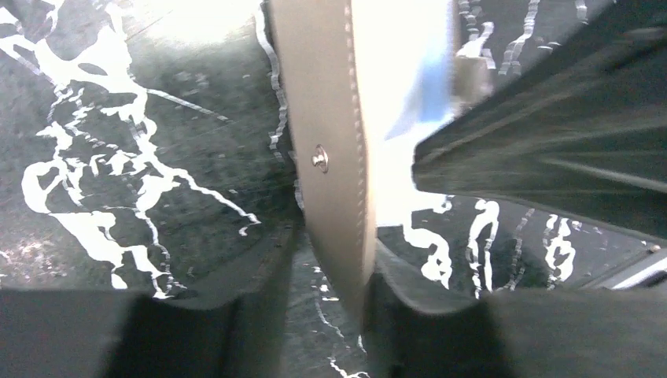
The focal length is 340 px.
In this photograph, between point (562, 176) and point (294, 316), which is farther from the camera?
point (294, 316)

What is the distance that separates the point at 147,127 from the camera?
5.29 inches

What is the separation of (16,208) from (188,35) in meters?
0.094

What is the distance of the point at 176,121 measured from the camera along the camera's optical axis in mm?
137

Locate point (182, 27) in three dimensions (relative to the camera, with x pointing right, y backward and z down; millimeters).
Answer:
(-55, -127, -62)

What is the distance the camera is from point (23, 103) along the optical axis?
0.390 feet

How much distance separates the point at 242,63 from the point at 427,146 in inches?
3.26

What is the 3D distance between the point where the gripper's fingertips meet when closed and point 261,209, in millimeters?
33

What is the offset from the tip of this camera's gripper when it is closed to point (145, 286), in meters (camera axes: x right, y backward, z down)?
(-0.081, -0.006, 0.026)

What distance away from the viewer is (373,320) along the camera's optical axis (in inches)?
4.00

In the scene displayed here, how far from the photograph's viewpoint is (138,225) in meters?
0.146

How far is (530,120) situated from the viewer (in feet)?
0.252

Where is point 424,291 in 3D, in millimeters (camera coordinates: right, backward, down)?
(22, -77, 23)

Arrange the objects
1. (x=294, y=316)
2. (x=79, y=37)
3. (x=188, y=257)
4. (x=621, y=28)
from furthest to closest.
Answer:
1. (x=294, y=316)
2. (x=188, y=257)
3. (x=79, y=37)
4. (x=621, y=28)

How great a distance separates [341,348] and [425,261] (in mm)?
74

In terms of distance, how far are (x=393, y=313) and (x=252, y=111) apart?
105 millimetres

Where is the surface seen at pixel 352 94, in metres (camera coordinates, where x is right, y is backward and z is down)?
(0.006, -0.078, -0.022)

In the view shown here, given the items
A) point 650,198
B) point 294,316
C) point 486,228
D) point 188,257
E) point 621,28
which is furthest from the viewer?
point 486,228

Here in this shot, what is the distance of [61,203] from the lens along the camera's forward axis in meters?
0.133

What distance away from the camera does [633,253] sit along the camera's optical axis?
0.283 metres

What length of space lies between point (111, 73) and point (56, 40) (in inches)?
0.72

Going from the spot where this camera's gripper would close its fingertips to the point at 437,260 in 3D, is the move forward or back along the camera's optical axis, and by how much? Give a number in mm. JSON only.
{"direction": "forward", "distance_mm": 60}

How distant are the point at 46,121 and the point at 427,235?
18.6 cm

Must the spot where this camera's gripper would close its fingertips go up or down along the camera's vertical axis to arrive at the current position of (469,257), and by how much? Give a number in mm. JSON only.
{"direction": "down", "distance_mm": 25}

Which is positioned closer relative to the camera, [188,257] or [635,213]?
[635,213]

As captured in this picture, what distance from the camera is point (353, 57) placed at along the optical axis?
7.4 cm

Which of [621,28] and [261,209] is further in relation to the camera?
[261,209]
